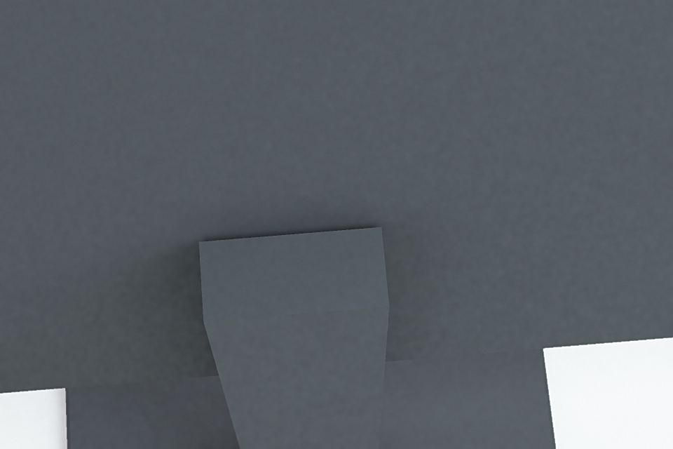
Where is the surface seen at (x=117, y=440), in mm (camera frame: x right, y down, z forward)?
(-99, 97, 758)

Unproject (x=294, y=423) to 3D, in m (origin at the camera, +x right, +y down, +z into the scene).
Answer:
(-0.016, 0.074, 0.627)

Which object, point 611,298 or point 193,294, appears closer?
point 193,294

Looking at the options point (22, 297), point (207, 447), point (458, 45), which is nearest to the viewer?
point (458, 45)

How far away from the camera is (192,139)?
43.5 cm

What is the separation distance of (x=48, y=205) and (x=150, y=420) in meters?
0.306

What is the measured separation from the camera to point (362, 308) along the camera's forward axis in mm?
497

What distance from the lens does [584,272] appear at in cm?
57.0

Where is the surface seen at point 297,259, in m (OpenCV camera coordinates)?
(-0.012, 0.011, 0.502)

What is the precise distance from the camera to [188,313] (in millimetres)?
576

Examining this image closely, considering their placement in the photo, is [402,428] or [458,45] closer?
[458,45]

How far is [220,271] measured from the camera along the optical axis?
50.1 centimetres

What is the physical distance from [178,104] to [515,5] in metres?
0.089

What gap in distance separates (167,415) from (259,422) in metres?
0.149

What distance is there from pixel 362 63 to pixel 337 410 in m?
0.238

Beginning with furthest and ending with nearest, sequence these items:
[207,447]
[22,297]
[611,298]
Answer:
[207,447] → [611,298] → [22,297]

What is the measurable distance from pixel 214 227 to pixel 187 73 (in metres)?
0.107

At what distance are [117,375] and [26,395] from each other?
0.482 feet

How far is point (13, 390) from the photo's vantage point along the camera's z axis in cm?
65.1

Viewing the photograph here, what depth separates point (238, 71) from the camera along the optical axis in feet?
1.307

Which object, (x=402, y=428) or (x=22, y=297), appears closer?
(x=22, y=297)

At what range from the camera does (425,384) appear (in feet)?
2.513

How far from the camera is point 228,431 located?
75.9cm
